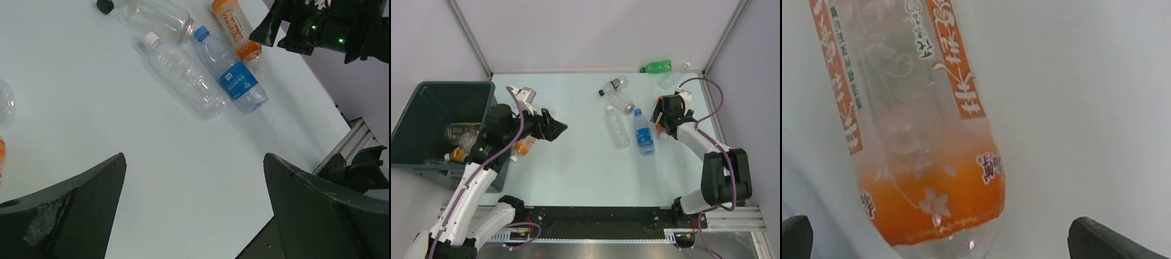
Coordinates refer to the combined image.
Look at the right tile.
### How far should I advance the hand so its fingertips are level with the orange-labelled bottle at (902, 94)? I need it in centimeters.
Roughly 5.3 cm.

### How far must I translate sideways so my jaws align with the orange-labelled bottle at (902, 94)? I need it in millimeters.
14 mm to the left to line up with the orange-labelled bottle at (902, 94).

